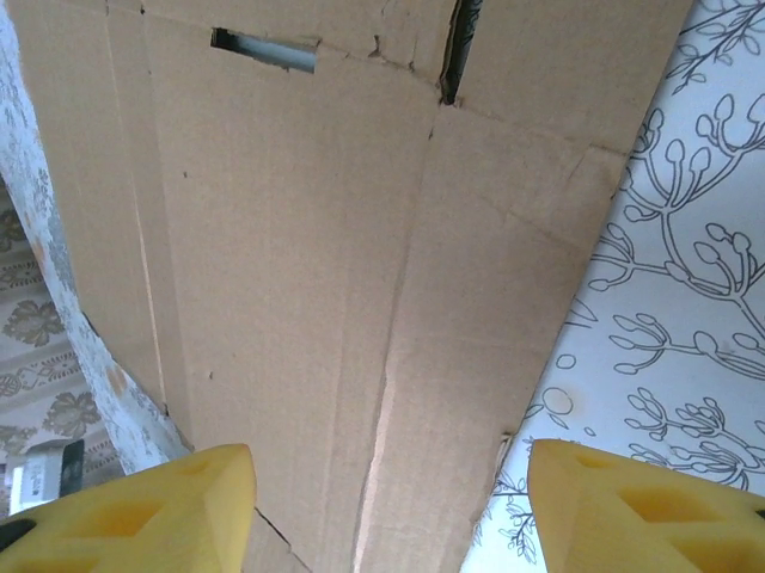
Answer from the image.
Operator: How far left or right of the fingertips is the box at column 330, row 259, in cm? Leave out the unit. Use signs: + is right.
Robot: -2.2
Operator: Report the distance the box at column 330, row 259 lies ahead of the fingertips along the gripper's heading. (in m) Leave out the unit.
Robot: 0.103
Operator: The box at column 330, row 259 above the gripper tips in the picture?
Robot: yes
